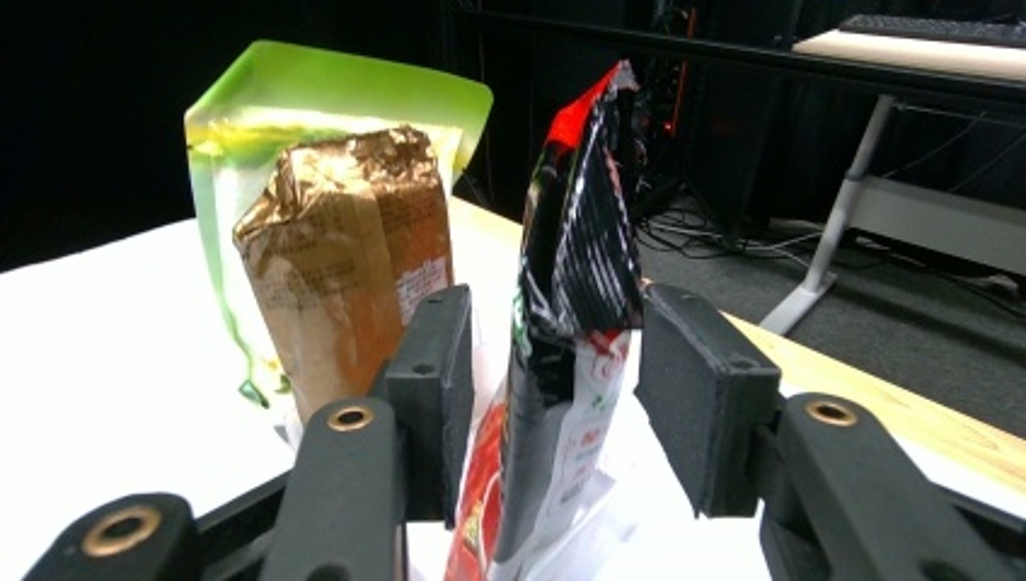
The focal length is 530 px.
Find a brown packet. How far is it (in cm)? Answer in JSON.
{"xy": [339, 236], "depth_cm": 20.5}
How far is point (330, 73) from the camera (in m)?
0.277
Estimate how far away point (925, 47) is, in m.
0.977
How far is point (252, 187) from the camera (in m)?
0.272
